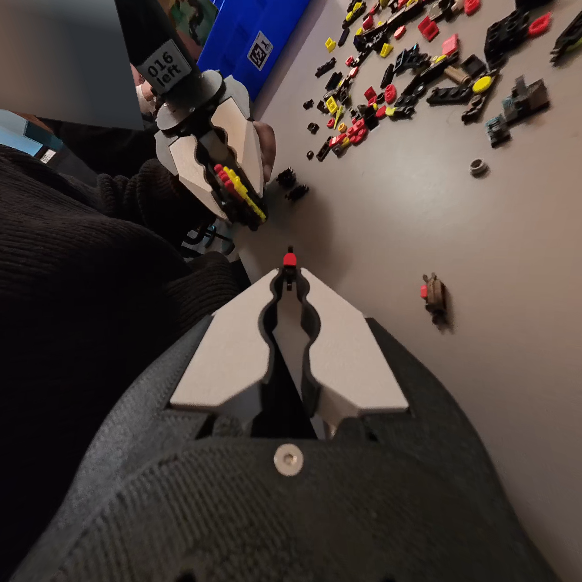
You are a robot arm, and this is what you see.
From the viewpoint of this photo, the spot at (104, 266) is 7.8 in away.
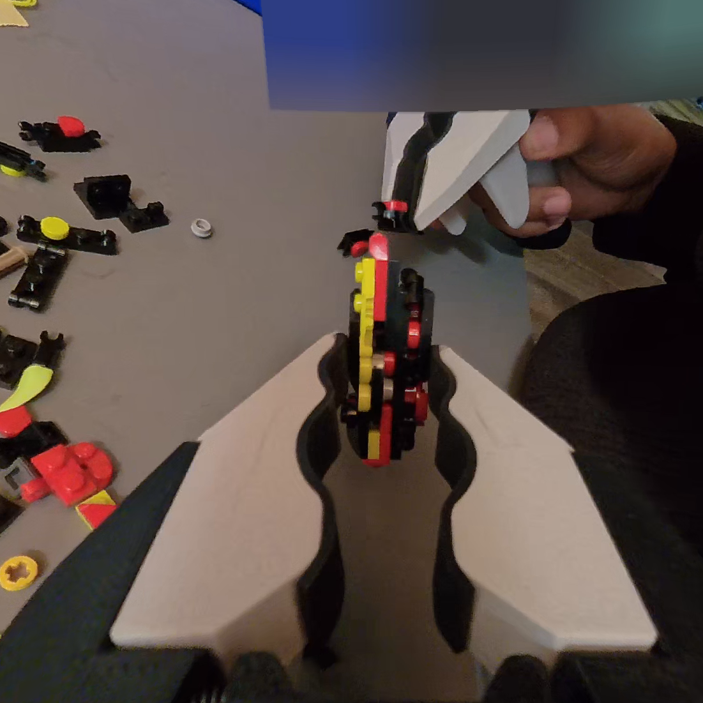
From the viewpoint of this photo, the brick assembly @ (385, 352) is 5.3 in away.
